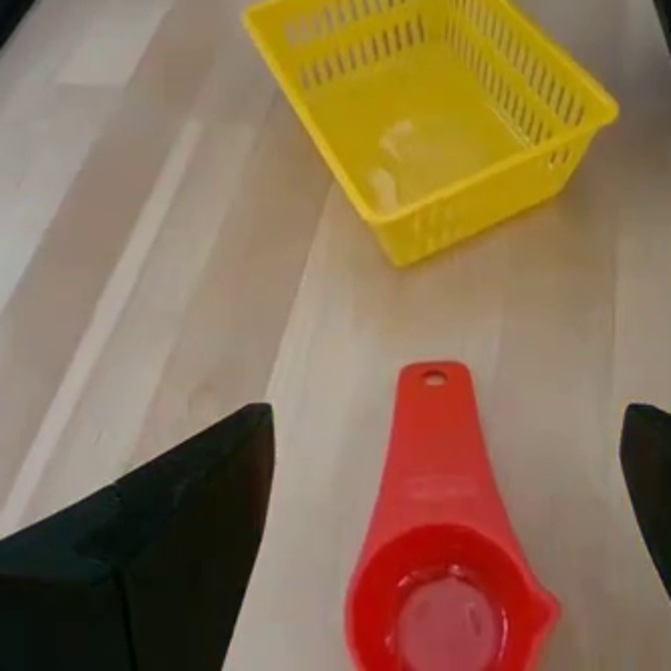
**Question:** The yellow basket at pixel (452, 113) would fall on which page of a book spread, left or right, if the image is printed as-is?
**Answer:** Right.

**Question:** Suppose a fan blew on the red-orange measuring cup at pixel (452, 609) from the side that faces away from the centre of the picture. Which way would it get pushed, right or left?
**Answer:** Left.

